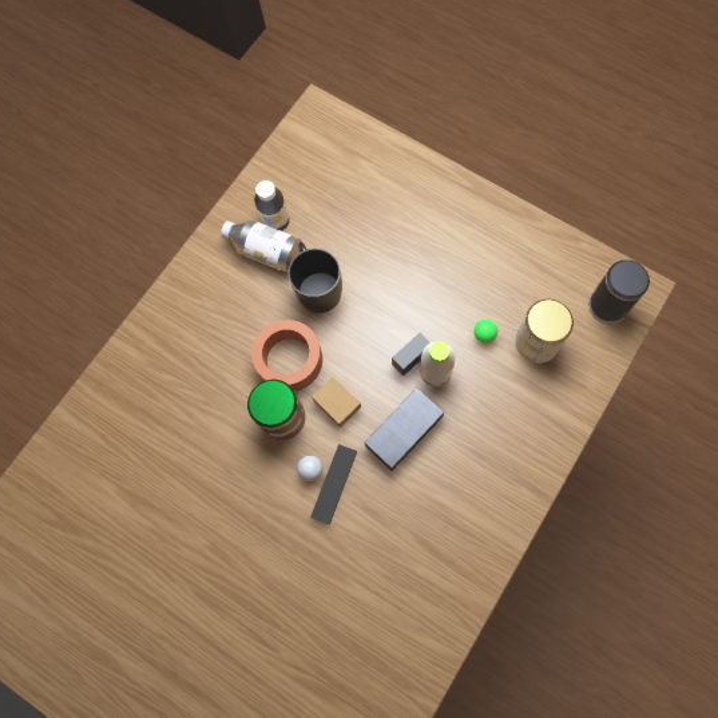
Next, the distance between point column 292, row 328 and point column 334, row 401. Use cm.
13.8 cm
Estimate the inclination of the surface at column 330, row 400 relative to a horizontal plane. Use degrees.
1°
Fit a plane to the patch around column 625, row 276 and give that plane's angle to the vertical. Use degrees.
90°
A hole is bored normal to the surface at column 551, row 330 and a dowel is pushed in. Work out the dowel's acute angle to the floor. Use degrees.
90°
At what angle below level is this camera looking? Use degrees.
73°
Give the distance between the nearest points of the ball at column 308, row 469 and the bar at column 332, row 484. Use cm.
0.8 cm
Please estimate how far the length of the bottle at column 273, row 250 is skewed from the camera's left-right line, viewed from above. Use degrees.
24°
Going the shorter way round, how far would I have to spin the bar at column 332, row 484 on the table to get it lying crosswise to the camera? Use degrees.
69°
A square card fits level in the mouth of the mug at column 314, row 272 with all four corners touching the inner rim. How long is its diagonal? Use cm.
7.9 cm
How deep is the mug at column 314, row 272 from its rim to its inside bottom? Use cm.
8.4 cm
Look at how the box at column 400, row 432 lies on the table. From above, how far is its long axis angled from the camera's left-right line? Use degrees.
46°
